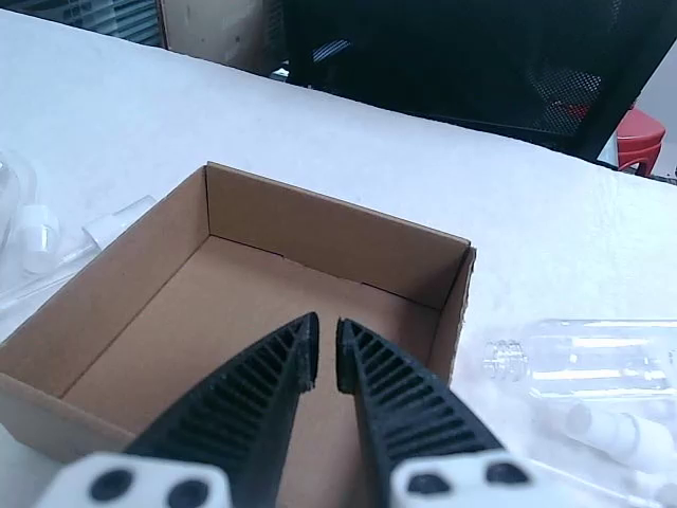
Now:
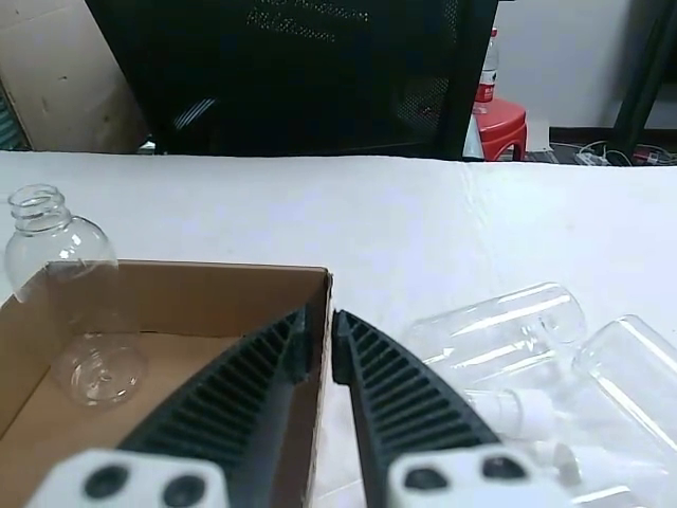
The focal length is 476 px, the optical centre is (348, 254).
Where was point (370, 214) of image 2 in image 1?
[502, 197]
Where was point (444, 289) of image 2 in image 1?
[568, 295]
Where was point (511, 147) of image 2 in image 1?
[635, 165]
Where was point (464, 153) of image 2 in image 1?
[599, 158]
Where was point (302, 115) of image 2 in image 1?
[441, 79]
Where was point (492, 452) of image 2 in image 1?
on the gripper
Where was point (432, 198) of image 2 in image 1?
[570, 197]
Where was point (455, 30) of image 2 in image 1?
[637, 25]
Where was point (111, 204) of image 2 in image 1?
[253, 124]
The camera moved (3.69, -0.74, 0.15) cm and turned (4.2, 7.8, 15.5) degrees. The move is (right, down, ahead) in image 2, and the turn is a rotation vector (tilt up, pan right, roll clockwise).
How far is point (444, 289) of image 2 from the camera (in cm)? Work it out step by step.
Same point in image 1: (568, 295)
Lens distortion: small
Corrected for the turn = (568, 295) rotated by (-4.2, -7.8, -15.5) degrees = (502, 278)
Parallax in x = 502 − 444 = 58 px
Pixels from centre = 502 − 348 = 154 px
Depth = (focal length × move right − pixels from centre × move ahead) ÷ parallax = (476 × 3.69 − 154 × 0.15) ÷ 58 = (1756.44 − 23.1) ÷ 58 = 1733.34 ÷ 58 = 29.9 cm
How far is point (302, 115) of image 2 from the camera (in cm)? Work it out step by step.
Same point in image 1: (441, 79)
Lens distortion: small
Corrected for the turn = (441, 79) rotated by (-4.2, -7.8, -15.5) degrees = (331, 110)
Parallax in x = 331 − 302 = 29 px
Pixels from centre = 331 − 348 = -17 px
Depth = (focal length × move right − pixels from centre × move ahead) ÷ parallax = (476 × 3.69 − (-17) × 0.15) ÷ 29 = (1756.44 − (-2.55)) ÷ 29 = 1758.99 ÷ 29 = 60.7 cm
